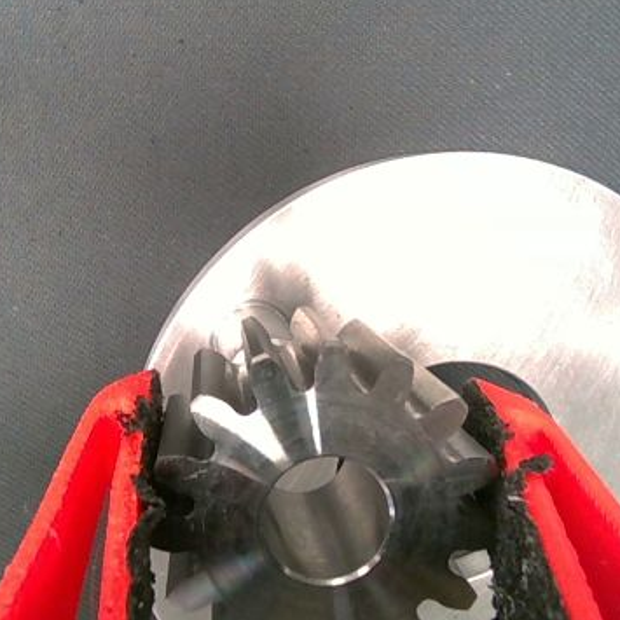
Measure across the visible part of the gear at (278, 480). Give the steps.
True size ≈ 3.8 cm
Edge pixels: (159, 480), (489, 480)
Apparent size = 489 - 159 = 330 px
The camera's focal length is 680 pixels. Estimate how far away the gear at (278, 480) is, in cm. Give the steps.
Distance = focal length × true size / apparent size = 680 × 3.8 / 330 = 7.8 cm
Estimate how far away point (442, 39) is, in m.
0.143
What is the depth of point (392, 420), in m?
0.078
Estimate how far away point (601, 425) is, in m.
0.151
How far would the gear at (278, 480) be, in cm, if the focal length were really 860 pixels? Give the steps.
Distance = focal length × true size / apparent size = 860 × 3.8 / 330 = 9.9 cm
